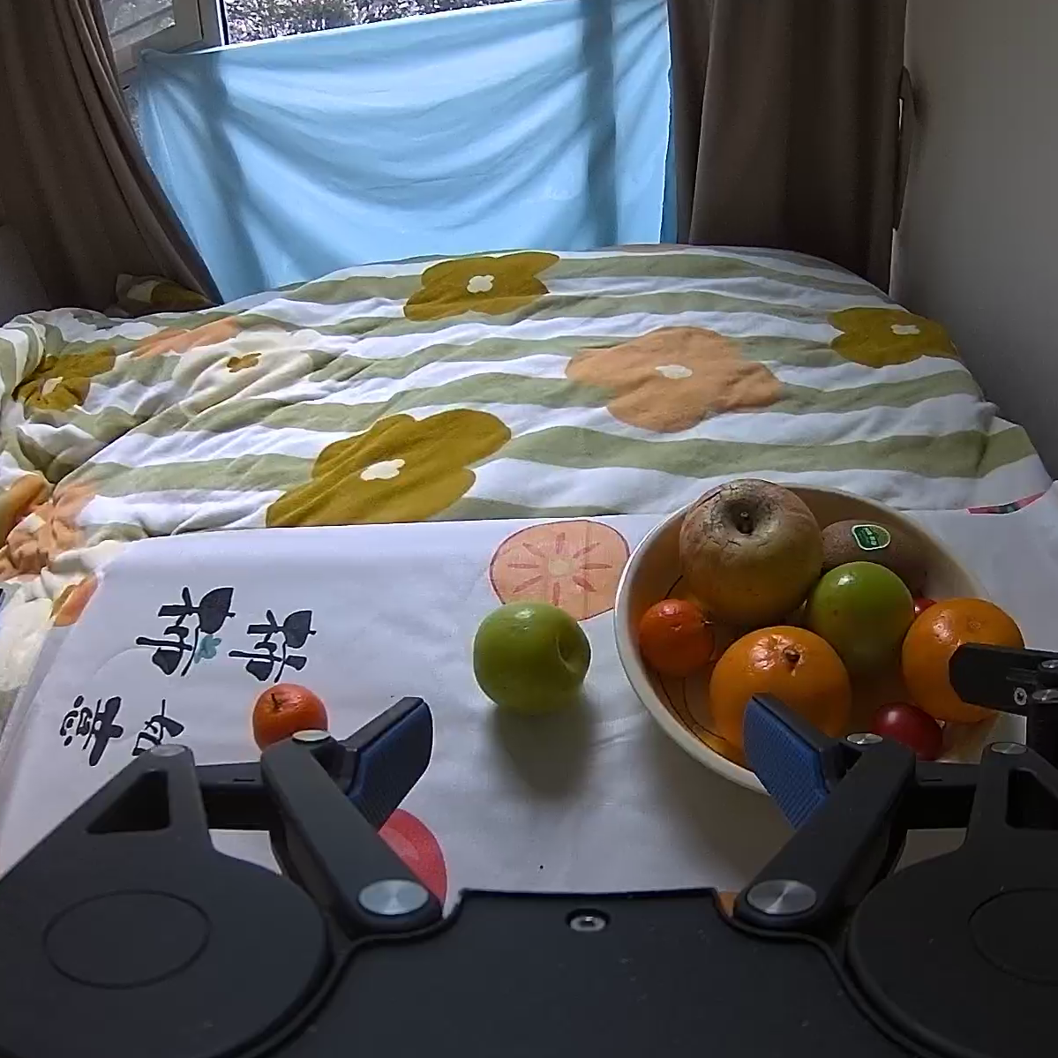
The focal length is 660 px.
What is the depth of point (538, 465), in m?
0.734
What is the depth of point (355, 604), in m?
0.368
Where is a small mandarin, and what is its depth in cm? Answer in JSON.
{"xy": [288, 714], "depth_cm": 28.1}
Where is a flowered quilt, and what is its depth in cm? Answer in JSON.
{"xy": [509, 369], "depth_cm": 90.5}
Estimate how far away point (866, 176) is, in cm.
120.3
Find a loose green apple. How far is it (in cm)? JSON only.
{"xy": [532, 654], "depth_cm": 28.6}
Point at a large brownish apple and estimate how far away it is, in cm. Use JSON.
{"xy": [744, 552], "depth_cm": 29.8}
